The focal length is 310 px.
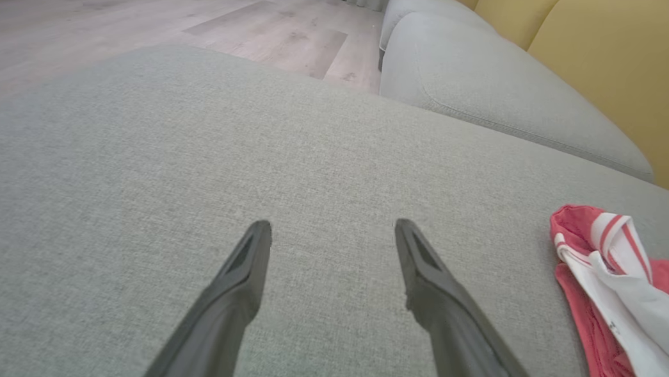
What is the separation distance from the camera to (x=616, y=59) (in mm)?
917

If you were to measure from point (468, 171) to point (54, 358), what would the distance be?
0.327 meters

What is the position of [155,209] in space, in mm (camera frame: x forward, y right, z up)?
(197, -114, -14)

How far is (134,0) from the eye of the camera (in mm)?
1733

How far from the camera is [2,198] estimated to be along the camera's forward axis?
0.594 ft

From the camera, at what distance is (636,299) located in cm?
18.0

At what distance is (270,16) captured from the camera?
6.911 ft

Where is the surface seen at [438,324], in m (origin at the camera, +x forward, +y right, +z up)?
(0.073, 0.025, -0.032)

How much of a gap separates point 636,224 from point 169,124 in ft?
1.499

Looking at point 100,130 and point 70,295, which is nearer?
point 70,295

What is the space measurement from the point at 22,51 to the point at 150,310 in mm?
1447

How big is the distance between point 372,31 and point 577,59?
1701 millimetres

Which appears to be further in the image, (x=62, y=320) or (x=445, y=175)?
(x=445, y=175)

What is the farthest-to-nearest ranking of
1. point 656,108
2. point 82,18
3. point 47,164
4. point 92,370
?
point 82,18, point 656,108, point 47,164, point 92,370

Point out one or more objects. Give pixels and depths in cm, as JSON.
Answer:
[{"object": "yellow backrest", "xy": [627, 55], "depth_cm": 88.4}, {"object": "garment", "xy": [644, 306], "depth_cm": 17.7}]

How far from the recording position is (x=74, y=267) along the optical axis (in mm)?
161

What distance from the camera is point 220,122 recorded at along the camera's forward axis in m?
0.284

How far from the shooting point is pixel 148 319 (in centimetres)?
15.1
